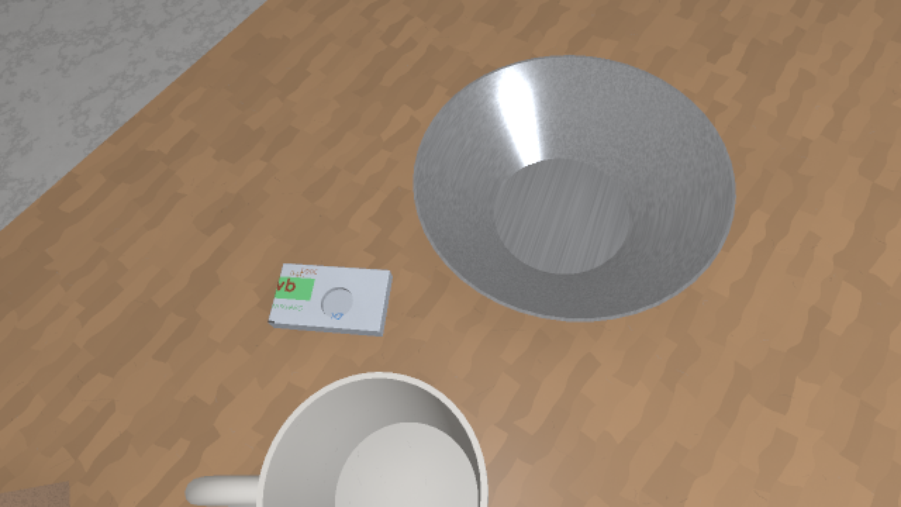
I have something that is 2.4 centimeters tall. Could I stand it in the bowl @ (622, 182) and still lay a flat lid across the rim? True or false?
true
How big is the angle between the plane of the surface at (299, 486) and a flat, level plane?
88 degrees
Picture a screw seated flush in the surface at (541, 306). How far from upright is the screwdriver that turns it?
49 degrees
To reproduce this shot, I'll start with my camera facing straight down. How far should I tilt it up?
26 degrees
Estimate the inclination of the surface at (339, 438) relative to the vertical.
4 degrees
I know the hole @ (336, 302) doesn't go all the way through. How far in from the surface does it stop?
0.3 centimeters
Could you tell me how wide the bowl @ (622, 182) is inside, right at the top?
15.7 centimeters
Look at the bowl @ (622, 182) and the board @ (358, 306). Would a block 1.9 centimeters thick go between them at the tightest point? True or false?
true
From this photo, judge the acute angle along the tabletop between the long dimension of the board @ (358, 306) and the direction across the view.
6 degrees
